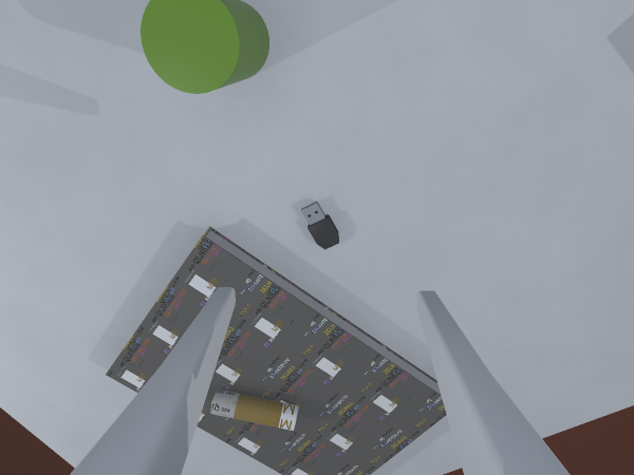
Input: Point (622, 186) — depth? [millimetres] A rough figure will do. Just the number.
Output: 266
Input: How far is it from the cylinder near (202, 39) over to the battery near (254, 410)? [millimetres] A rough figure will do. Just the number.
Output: 258
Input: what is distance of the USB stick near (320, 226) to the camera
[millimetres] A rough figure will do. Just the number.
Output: 287
